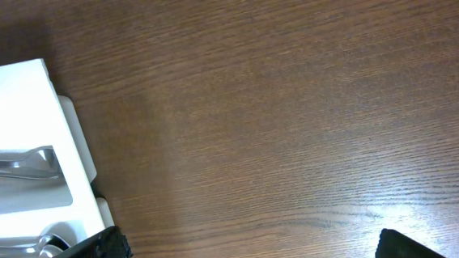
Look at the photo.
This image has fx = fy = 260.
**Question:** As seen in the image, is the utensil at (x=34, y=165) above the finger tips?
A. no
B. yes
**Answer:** B

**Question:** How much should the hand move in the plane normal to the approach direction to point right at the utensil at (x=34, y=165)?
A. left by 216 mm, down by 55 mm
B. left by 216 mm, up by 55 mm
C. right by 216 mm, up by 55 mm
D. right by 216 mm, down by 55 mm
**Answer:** A

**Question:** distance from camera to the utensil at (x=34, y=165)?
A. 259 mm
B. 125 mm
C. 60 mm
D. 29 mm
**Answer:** A

